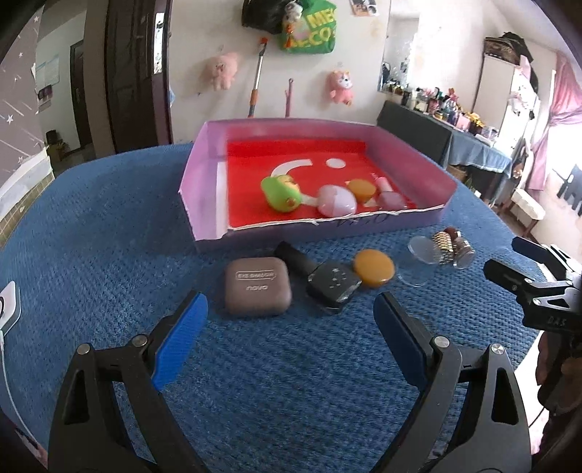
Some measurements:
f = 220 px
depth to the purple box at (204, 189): 26.6 centimeters
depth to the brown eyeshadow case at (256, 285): 16.5 centimeters
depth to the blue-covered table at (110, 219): 21.8 centimeters
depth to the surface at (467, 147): 101.9 centimeters
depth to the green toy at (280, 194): 24.0 centimeters
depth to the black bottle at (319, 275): 17.5 centimeters
